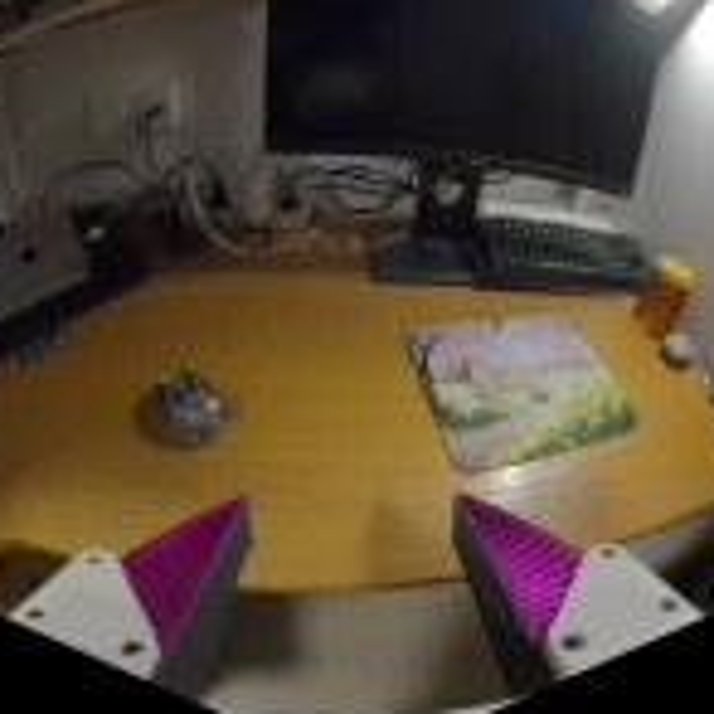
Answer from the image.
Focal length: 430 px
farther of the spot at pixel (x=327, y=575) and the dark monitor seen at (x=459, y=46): the dark monitor seen at (x=459, y=46)
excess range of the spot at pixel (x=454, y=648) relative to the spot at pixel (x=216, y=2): 15.9 inches
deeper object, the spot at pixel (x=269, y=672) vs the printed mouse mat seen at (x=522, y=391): the spot at pixel (x=269, y=672)
